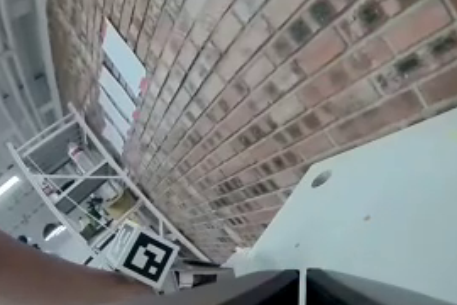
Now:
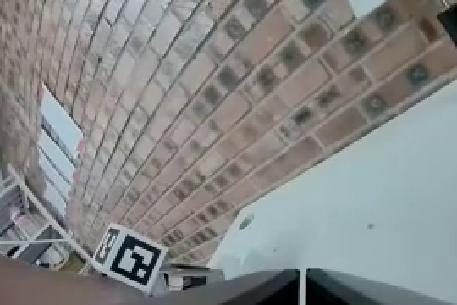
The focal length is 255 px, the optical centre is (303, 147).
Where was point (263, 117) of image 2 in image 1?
[358, 62]
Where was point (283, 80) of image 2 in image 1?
[392, 18]
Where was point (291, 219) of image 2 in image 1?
[387, 184]
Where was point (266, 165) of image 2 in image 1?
[351, 118]
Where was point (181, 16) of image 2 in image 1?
out of view
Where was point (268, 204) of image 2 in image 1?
[349, 162]
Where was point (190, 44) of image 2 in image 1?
out of view
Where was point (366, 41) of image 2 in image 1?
out of view
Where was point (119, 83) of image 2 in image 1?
[190, 15]
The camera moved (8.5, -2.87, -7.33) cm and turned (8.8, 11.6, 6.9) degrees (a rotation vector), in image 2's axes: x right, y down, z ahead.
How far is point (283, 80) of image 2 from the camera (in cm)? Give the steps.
Match in image 1: (392, 18)
Lens distortion: too large to triangulate
Depth ≈ 53.0 cm
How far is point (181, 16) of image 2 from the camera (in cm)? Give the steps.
Match in image 1: out of view, so can't triangulate
Depth ≈ 50.9 cm
